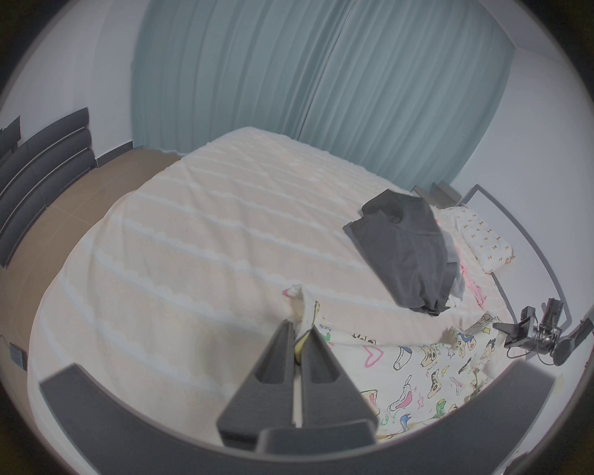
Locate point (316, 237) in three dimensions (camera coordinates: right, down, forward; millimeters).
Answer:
(42, 0, 324)

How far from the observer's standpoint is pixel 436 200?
1.302m

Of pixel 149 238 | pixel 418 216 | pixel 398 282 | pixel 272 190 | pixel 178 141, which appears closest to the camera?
pixel 149 238

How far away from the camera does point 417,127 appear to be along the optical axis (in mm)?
992

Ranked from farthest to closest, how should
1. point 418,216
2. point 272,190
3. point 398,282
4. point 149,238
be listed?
1. point 272,190
2. point 418,216
3. point 398,282
4. point 149,238

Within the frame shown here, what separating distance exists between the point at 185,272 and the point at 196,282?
22 millimetres

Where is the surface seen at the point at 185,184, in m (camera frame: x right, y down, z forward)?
(-0.249, -0.120, 0.308)

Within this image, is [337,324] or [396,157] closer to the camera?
[337,324]

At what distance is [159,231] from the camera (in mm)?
212

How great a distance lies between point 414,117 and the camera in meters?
0.937

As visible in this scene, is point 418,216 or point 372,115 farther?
point 372,115

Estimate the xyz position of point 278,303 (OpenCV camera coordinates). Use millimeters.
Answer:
(-23, 87, 205)

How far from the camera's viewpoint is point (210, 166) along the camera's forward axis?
1.285 feet

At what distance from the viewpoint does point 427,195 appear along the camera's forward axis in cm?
138.7

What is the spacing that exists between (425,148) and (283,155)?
143.5 centimetres

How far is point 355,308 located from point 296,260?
12.6cm

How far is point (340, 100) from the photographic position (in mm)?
926

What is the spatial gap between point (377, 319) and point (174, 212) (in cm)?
40.1

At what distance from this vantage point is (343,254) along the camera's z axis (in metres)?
0.317

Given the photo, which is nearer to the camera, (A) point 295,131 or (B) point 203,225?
(B) point 203,225

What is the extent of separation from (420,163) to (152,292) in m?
1.919

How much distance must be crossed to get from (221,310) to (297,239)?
0.180m

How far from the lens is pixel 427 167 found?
1240 mm
